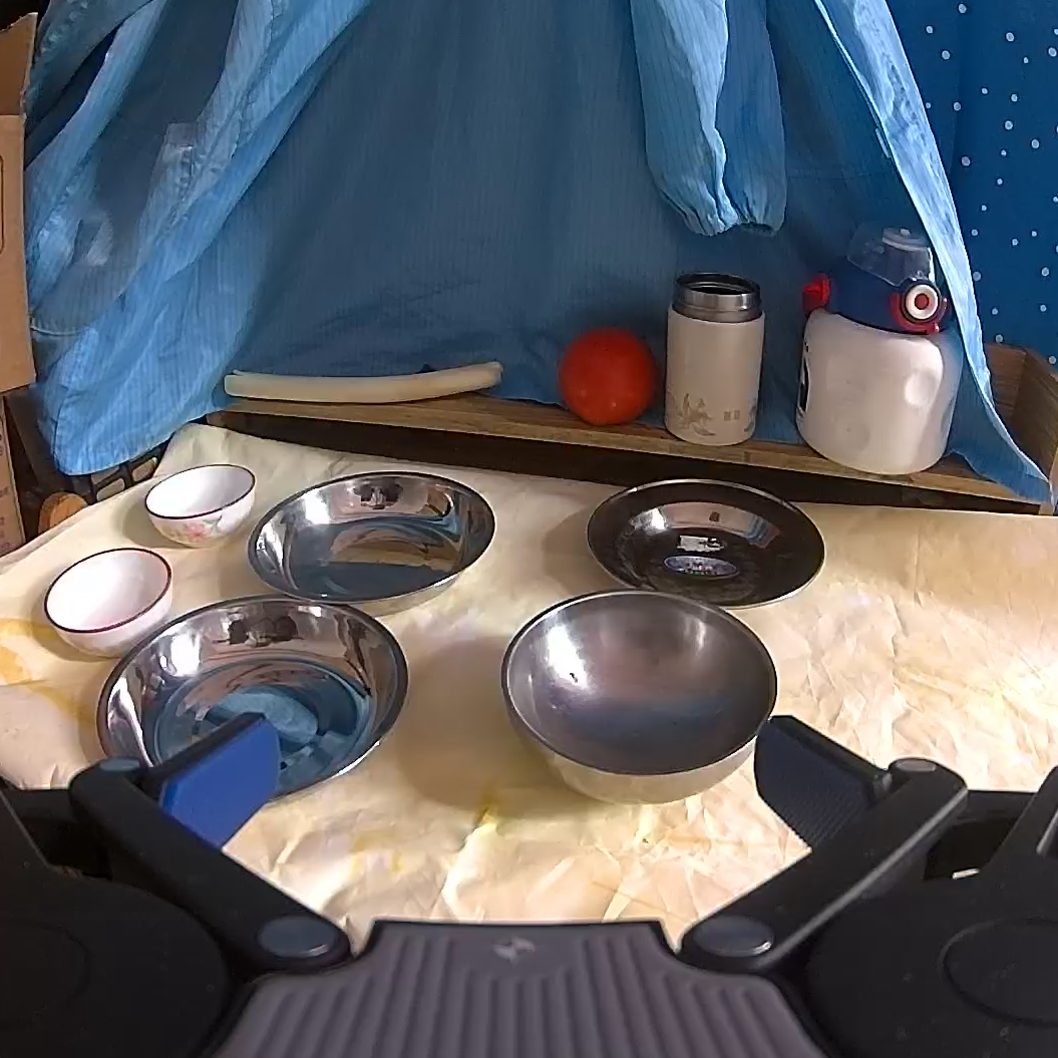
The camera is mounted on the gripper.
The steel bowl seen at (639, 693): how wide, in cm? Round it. about 13 centimetres
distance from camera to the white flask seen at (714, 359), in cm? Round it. about 47 centimetres
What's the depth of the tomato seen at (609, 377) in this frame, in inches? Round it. about 20 inches
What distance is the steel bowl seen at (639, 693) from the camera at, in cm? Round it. about 37 centimetres
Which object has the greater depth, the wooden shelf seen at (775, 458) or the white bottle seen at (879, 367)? the wooden shelf
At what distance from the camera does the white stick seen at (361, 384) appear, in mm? about 581 millimetres
